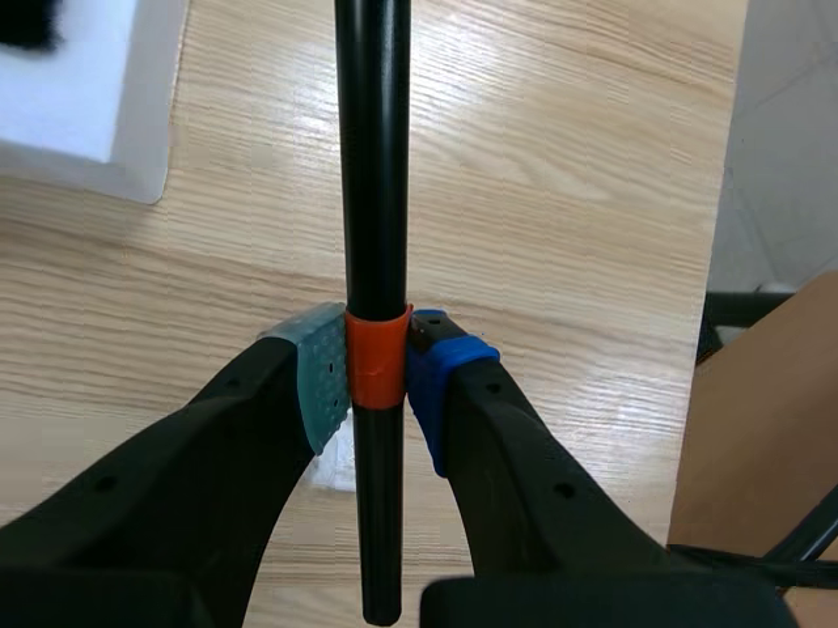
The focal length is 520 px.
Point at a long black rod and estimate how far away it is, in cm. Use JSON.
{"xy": [373, 157], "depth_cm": 9.5}
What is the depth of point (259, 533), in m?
0.091
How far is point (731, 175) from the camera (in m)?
1.291
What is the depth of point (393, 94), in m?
0.091
